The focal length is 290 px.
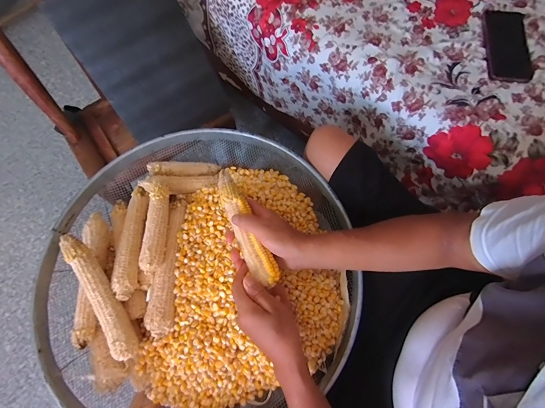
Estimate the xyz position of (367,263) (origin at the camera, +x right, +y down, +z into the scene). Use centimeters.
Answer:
(14.2, 8.9, 42.8)

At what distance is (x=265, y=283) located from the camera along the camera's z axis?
1.349 feet

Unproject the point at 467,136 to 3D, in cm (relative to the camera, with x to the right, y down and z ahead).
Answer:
(35.2, -12.1, 51.6)

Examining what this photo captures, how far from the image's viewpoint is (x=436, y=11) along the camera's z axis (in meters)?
0.598

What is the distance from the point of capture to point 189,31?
2.113 feet

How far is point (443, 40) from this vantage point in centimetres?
57.8

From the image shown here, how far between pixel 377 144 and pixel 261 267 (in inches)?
16.15

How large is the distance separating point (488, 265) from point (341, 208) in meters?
0.221

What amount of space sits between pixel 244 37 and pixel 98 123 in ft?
1.392

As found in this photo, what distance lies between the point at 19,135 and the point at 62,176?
25.6 cm

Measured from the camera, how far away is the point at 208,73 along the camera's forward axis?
68.0 centimetres

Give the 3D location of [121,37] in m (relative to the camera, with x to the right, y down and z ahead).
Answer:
(-0.323, -0.357, 0.612)

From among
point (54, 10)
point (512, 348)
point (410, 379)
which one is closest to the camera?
point (512, 348)

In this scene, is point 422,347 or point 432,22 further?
point 432,22

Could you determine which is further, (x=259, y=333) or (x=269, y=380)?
(x=269, y=380)

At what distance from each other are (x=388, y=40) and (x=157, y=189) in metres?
0.528

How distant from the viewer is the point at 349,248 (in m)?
0.414

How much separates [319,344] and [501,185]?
1.419 feet

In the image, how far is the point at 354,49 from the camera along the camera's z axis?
0.561m

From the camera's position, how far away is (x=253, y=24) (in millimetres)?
633

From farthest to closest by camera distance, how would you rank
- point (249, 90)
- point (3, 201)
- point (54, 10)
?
1. point (3, 201)
2. point (249, 90)
3. point (54, 10)

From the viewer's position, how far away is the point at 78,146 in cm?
69.1

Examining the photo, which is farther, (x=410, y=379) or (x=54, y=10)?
(x=54, y=10)
